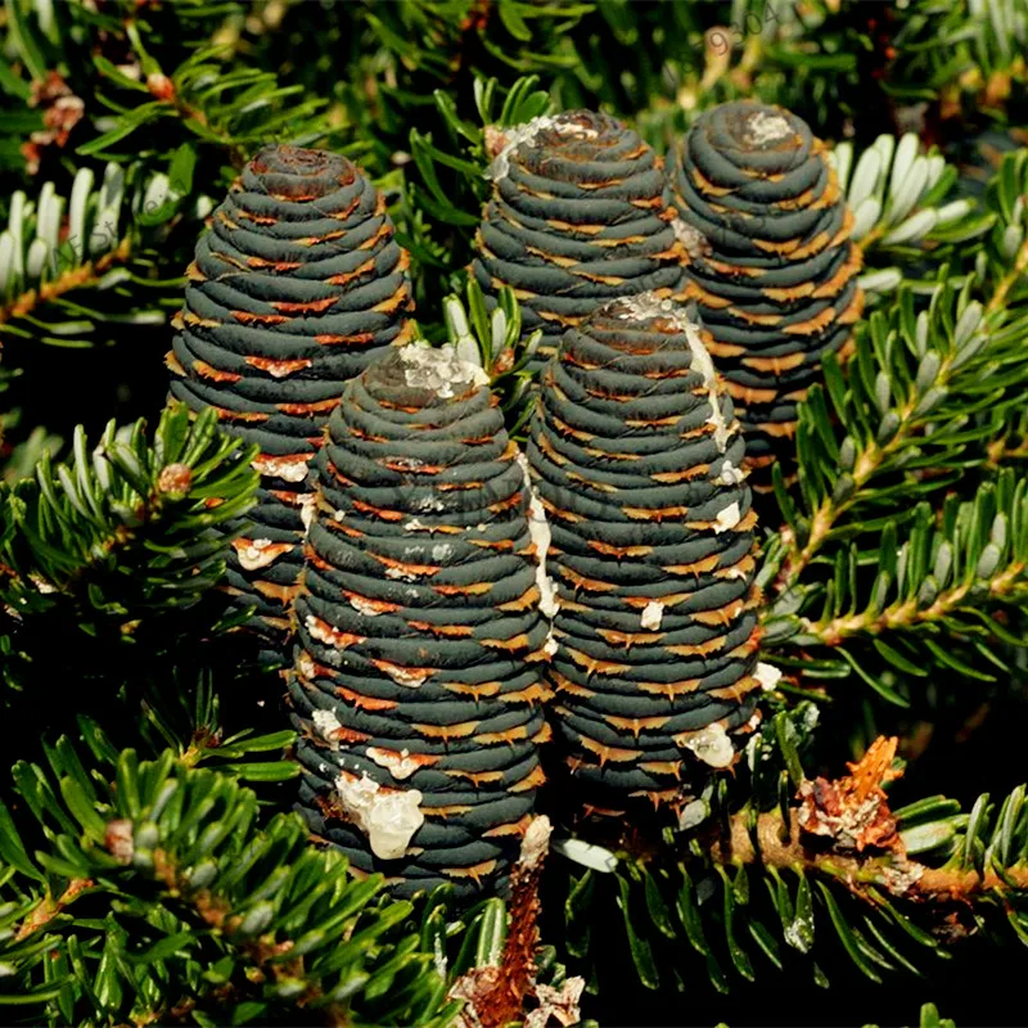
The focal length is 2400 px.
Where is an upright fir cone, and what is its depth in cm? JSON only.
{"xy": [420, 630], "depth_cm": 26.3}
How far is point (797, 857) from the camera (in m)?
0.292
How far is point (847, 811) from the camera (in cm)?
28.3
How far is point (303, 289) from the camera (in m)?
0.280
